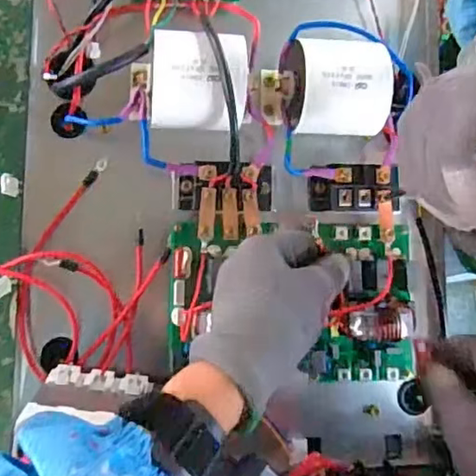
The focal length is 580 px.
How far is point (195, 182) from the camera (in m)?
0.469
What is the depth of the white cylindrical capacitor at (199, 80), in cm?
46.2
